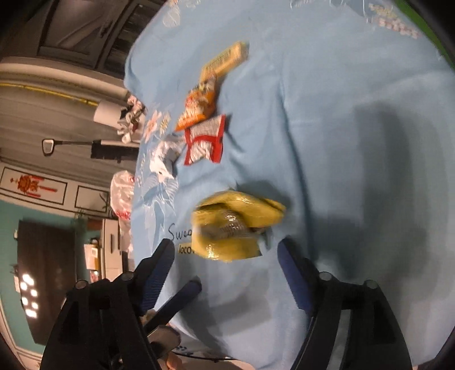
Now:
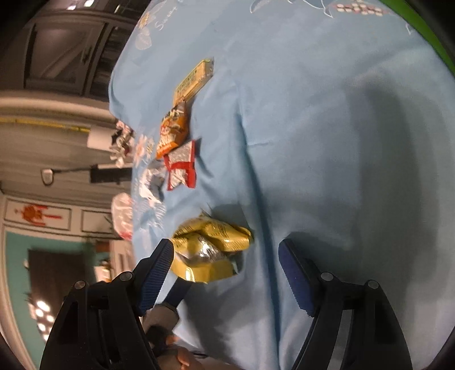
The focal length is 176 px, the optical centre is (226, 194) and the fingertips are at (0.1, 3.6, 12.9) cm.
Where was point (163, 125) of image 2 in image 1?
[191, 97]
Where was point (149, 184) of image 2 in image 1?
[163, 157]
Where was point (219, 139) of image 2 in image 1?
[254, 116]
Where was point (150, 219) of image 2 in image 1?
[158, 195]
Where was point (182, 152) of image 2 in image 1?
[210, 125]
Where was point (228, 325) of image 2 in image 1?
[247, 314]
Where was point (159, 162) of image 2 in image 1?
[175, 136]
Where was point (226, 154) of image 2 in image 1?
[264, 130]
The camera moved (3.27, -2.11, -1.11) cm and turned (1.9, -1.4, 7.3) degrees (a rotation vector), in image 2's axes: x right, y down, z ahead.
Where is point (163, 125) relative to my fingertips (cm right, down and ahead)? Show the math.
Same point in image 1: (191, 97)
Lens distortion: large, but it mostly cancels out here
Corrected for the turn = (191, 97) rotated by (-1.9, 1.4, -7.3) degrees = (185, 110)
Disparity in x = 185 - 163 = 22 px
Pixels from centre = 185 - 226 = -41 px
Depth = (focal length × move right - pixels from centre × move ahead) / disparity = (176 × 3.27 - (-41) × (-1.11)) / 22 = (575.52 - 45.51) / 22 = 530.01 / 22 = 24.1 cm
Right of the camera ≈ -9.5 cm
Down from the camera ≈ -10.5 cm
From the fingertips = (right, down, depth) - fingertips = (-9.5, -10.5, 24.1) - (0.1, 3.6, 12.9) = (-9.6, -14.1, 11.2) cm
Between the fingers? no
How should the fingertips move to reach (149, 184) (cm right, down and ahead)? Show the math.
Same point in image 1: (163, 157)
Lens distortion: too large to triangulate
Depth by eye ≈ 28.6 cm
Right of the camera ≈ -13.5 cm
Down from the camera ≈ -1.6 cm
From the fingertips = (right, down, depth) - fingertips = (-13.5, -1.6, 28.6) - (0.1, 3.6, 12.9) = (-13.6, -5.2, 15.7) cm
Between the fingers? no
